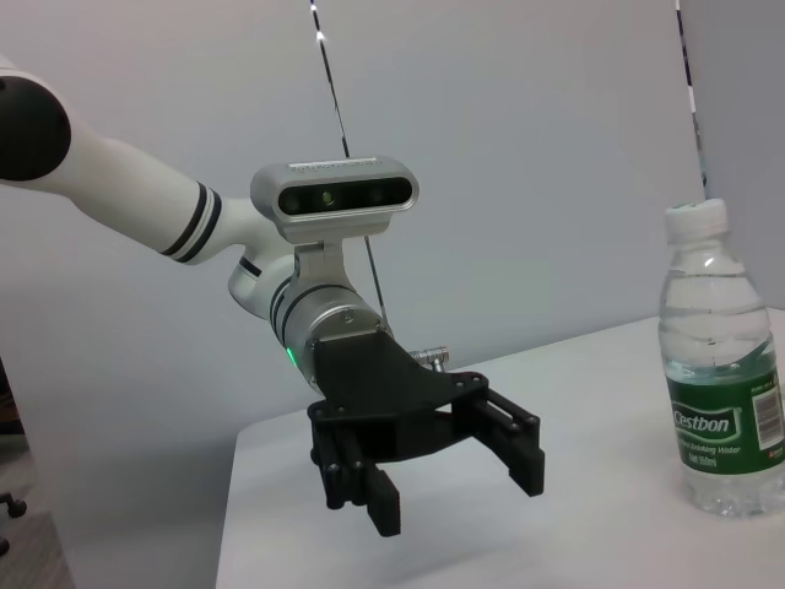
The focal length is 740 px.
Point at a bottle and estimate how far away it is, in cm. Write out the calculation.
Location: (718, 382)
Edges: (691, 205), (747, 515)
Apparent size = √((747 − 691)² + (515 − 205)²) = 315 px
Real size ≈ 17.6 cm
Distance from the camera = focal length × real size / apparent size = 740 × 17.6 / 315 = 41.3 cm
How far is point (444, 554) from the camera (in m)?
0.456
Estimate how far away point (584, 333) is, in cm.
90.3
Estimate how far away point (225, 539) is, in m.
0.549
